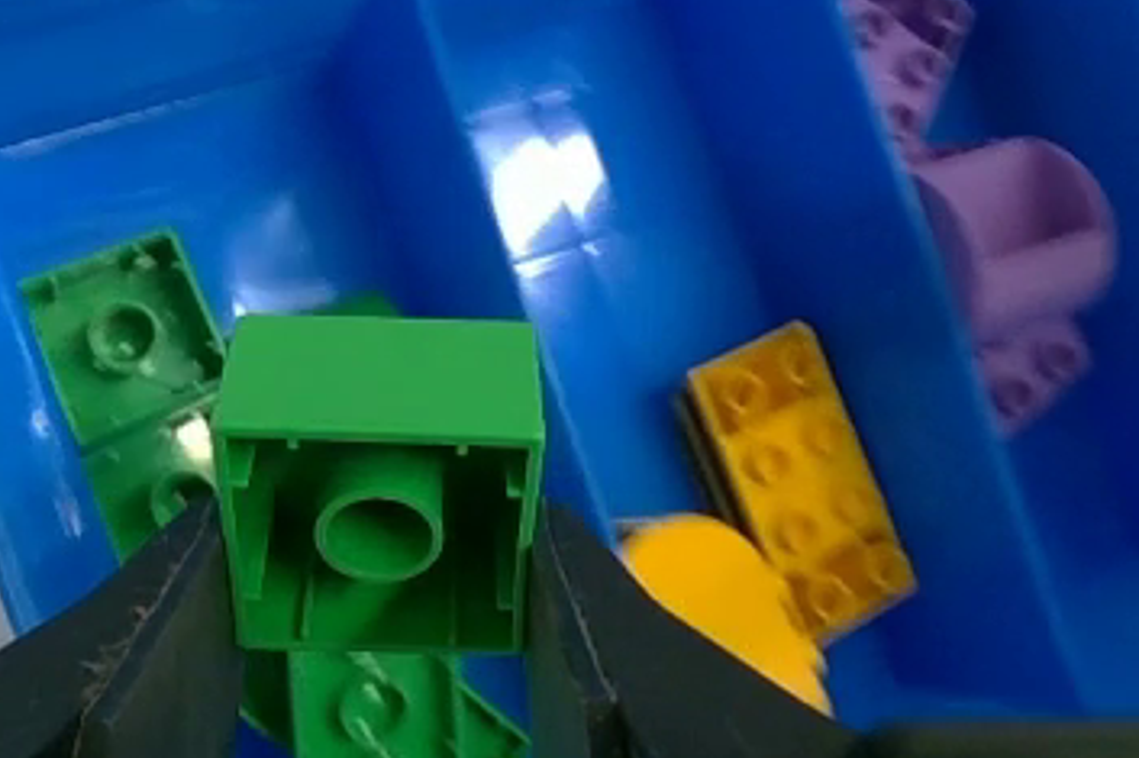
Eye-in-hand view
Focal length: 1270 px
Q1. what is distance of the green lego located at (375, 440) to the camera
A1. 121 mm.

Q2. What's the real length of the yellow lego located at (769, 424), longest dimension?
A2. 63 mm.

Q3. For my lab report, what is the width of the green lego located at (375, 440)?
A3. 32 mm.

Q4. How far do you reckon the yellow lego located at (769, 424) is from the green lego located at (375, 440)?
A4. 169 mm.

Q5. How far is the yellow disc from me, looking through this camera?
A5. 247 mm.

